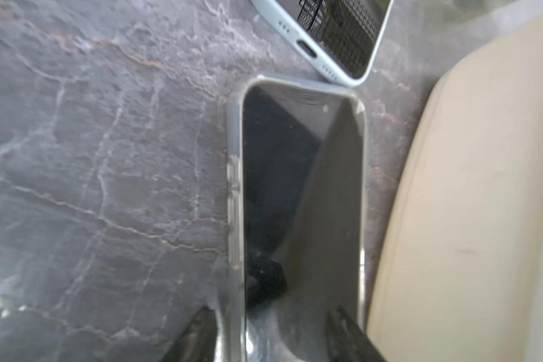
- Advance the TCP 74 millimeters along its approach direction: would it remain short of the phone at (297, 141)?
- no
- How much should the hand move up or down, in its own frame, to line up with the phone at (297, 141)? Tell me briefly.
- About 56 millimeters up.
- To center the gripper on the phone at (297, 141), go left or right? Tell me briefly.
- Right, as far as I can tell.
